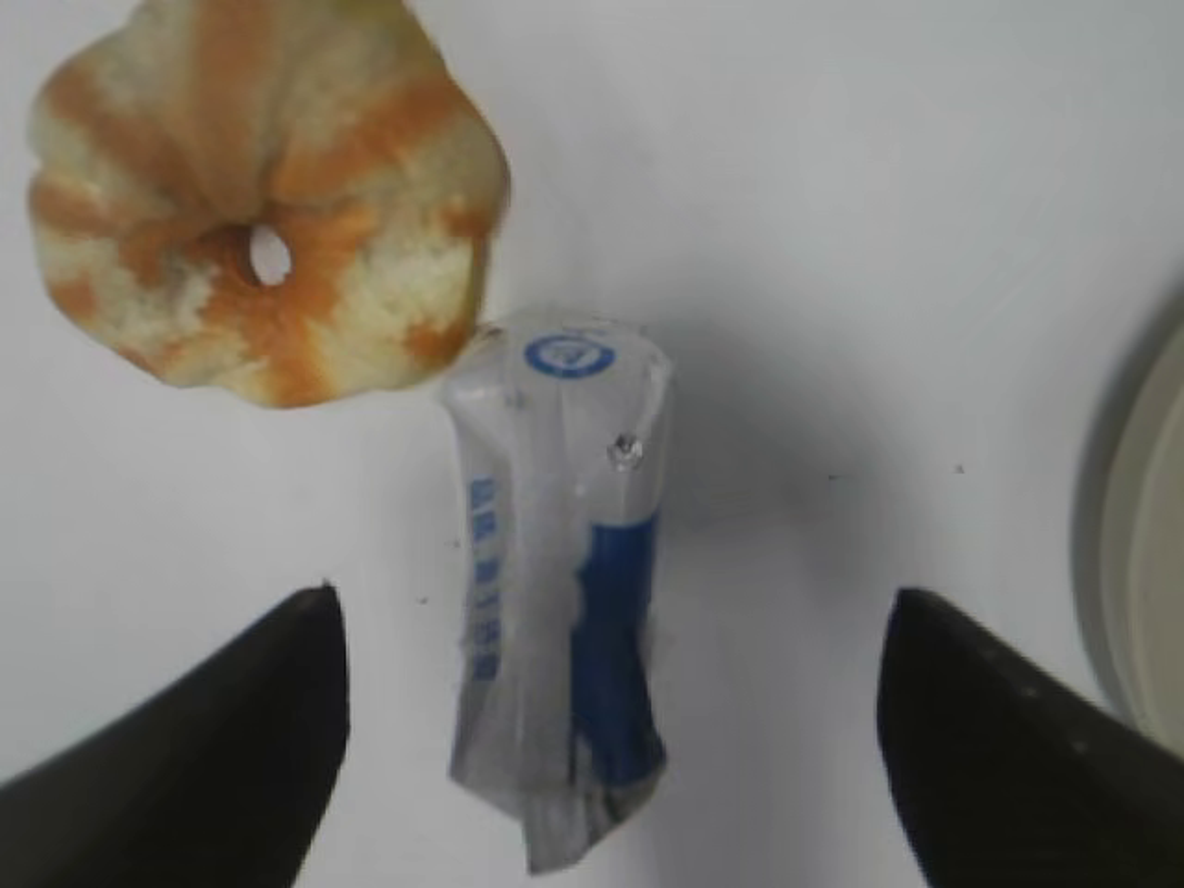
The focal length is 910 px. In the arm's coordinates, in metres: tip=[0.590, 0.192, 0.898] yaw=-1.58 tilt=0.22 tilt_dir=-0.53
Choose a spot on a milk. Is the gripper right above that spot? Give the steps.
Milk: pixel (565, 592)
Spot straight below the gripper: (602, 623)
Offset right in the picture ~ -0.006 m
Offset up in the picture ~ 0.004 m
Picture right, in the arm's axes = (cos(yaw), sin(yaw)) = (cos(-1.58), sin(-1.58)) = (-0.009, -1.000)
Picture up, in the arm's axes = (-sin(yaw), cos(yaw)) = (1.000, -0.009)
Move = offset right * picture right + offset up * picture up = -0.006 * (-0.009, -1.000) + 0.004 * (1.000, -0.009) = (0.004, 0.006) m
Goal = tip + move = (0.590, 0.192) + (0.004, 0.006) = (0.594, 0.198) m
Distance to move = sqrt(0.004**2 + 0.006**2) = 0.007 m
Lined up (within 0.02 m)? 0.007 < 0.02, so yes
